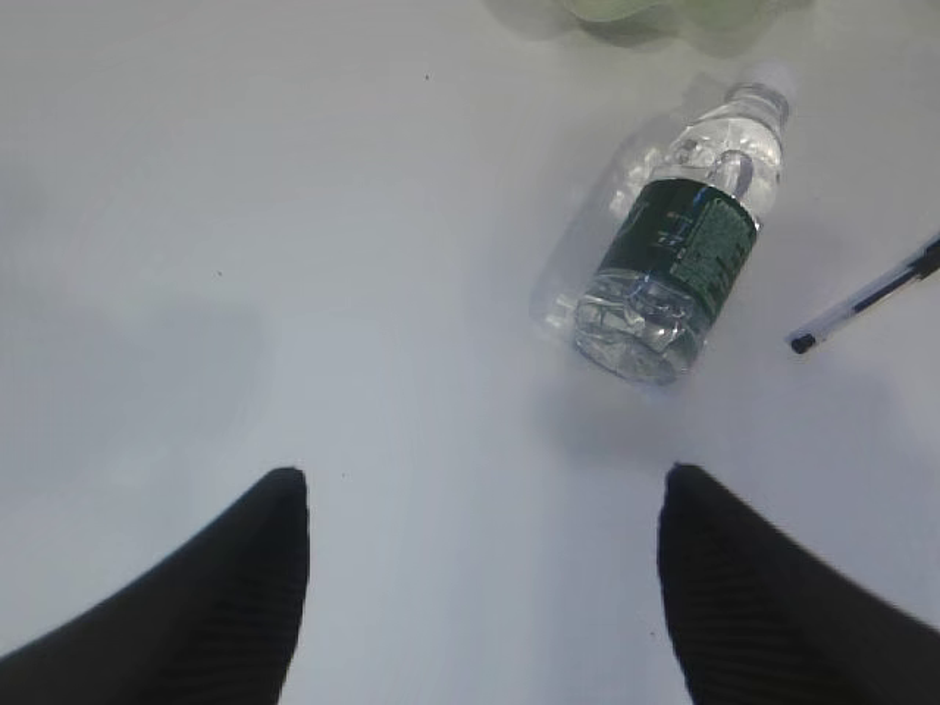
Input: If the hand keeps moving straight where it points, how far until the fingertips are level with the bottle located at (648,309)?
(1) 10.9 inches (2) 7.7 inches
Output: (2)
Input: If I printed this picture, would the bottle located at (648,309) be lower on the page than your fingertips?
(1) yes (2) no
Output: (2)
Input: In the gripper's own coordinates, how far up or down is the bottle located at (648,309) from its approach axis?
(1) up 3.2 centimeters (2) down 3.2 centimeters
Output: (2)
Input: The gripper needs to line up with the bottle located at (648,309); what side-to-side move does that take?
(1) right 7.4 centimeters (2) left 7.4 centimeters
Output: (1)
